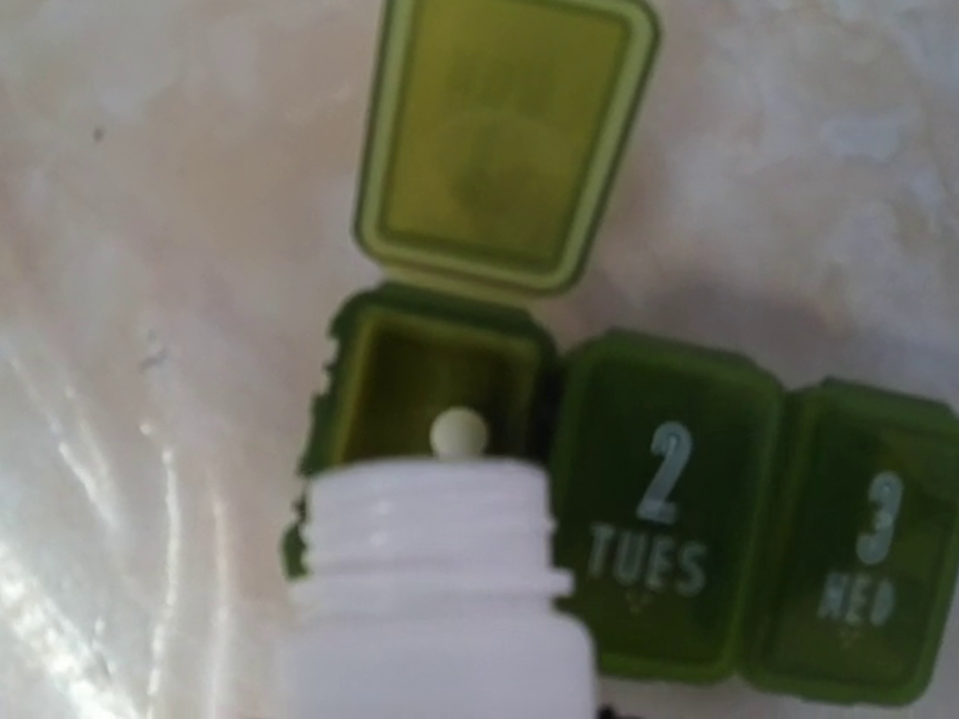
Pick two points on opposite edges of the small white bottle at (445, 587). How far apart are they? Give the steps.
Actual size ≈ 2.8 cm
Edge pixels: (292, 587), (570, 587)
Size in pixels = 570 - 292 = 278 px
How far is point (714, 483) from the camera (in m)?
0.100
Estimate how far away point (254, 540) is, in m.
0.129
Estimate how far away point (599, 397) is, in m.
0.102
